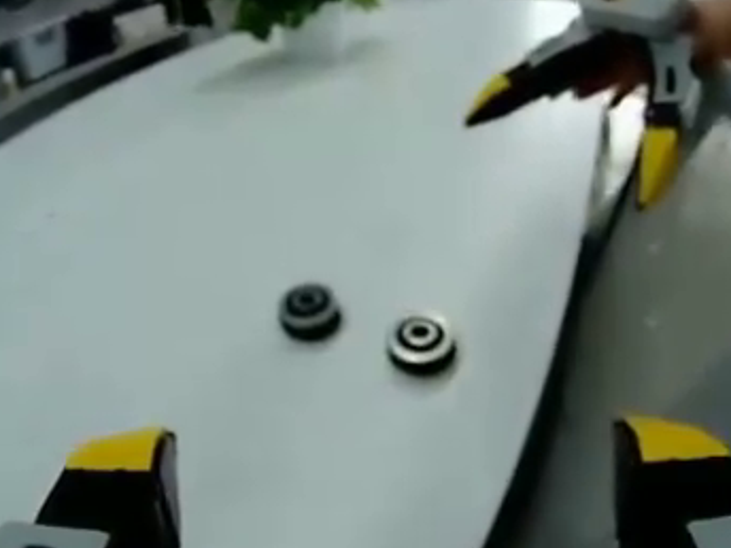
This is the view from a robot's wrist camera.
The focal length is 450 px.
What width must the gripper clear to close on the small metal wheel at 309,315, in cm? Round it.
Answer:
Approximately 4 cm.
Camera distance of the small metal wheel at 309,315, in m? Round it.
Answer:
Close to 0.30 m.
